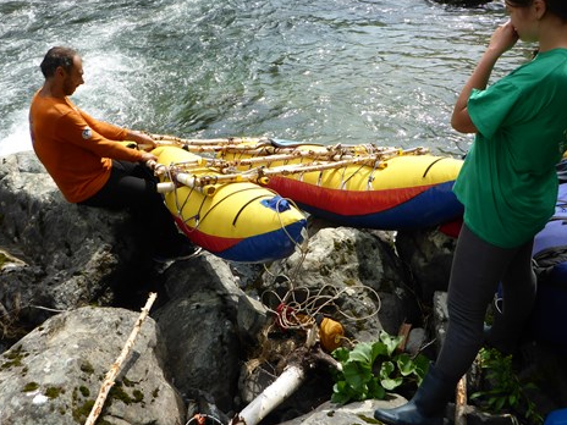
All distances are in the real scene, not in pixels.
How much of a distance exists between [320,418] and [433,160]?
2457 millimetres

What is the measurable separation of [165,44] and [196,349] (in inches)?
322

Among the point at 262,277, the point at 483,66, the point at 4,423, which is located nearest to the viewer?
the point at 483,66

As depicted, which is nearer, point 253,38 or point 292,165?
point 292,165

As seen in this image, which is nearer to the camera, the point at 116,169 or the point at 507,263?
the point at 507,263

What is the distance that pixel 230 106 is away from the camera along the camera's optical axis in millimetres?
8908

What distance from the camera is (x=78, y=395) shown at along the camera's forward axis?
335cm

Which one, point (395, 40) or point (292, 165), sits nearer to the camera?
point (292, 165)

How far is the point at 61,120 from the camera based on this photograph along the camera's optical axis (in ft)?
15.2

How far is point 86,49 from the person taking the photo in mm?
11057

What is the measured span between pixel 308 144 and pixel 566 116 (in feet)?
11.5

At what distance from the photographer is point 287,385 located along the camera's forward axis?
3698 mm

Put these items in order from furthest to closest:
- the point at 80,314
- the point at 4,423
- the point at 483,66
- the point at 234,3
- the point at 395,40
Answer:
the point at 234,3 > the point at 395,40 > the point at 80,314 > the point at 4,423 > the point at 483,66

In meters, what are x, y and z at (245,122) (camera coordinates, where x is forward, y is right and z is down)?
(8.47, -0.55, -1.29)

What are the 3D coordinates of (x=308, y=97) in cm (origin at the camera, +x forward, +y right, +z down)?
(902, 38, -177)

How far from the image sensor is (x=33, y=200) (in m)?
5.41

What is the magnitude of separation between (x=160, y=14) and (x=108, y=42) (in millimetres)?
1749

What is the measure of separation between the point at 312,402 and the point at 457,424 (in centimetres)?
95

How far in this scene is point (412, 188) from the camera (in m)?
4.64

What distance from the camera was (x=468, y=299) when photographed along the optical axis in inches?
110

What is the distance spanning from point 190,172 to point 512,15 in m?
3.18

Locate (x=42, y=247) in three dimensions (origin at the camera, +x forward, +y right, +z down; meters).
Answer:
(5.30, -2.18, 0.31)

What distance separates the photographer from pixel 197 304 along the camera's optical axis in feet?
15.0
